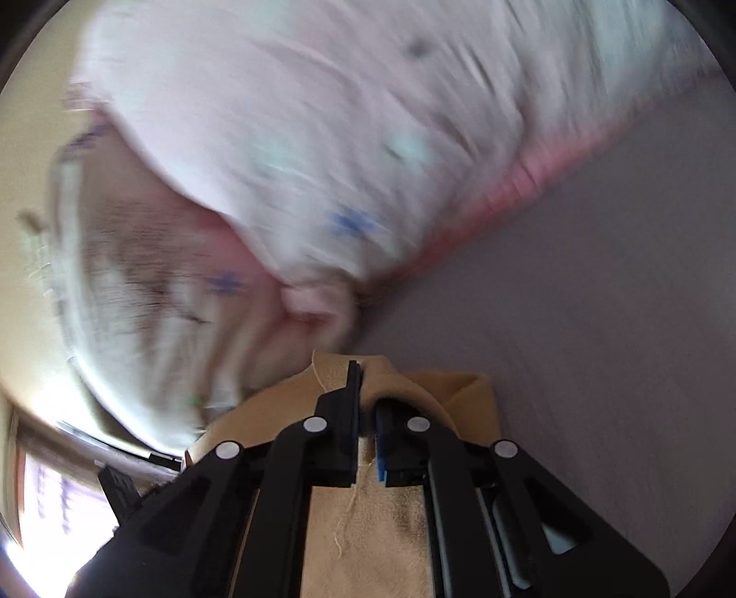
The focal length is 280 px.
Of the two, the spot at (189,124) and the spot at (195,287), the one nearest the camera is the spot at (189,124).
Of the two, the spot at (284,141) and the spot at (514,259), the one nearest the camera is the spot at (284,141).
Of the two, the spot at (459,278) and the spot at (500,134), the one nearest the camera is the spot at (500,134).
The camera is separated from the spot at (426,443) by 0.070 m.
A string stretched from the spot at (426,443) to the spot at (500,134) would measure 0.115 m.
